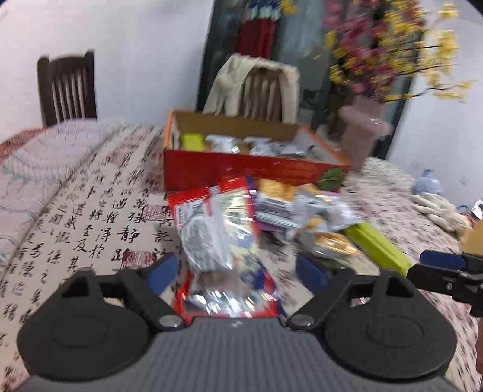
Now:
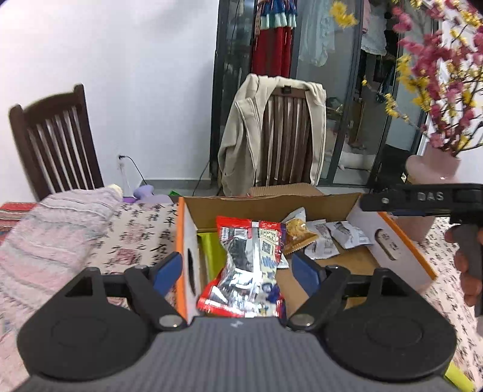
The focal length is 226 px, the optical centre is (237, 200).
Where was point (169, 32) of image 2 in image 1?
[168, 15]
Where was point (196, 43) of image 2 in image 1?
[190, 28]
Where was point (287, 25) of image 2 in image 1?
[269, 17]
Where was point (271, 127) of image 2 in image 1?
[247, 99]
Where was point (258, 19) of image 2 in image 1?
[246, 11]
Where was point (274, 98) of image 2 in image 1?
[251, 75]
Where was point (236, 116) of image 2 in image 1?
[218, 88]
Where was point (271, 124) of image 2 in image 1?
[247, 97]
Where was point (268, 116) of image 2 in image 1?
[245, 90]
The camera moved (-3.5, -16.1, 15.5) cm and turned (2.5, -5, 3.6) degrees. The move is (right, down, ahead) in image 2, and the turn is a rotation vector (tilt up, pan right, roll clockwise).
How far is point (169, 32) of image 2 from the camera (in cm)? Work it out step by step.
Same point in image 1: (168, 15)
Lens distortion: too large to triangulate
Estimated depth ≈ 113.8 cm
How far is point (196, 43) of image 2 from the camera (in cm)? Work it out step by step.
Same point in image 1: (190, 28)
Lens distortion: too large to triangulate
Estimated depth ≈ 123.3 cm
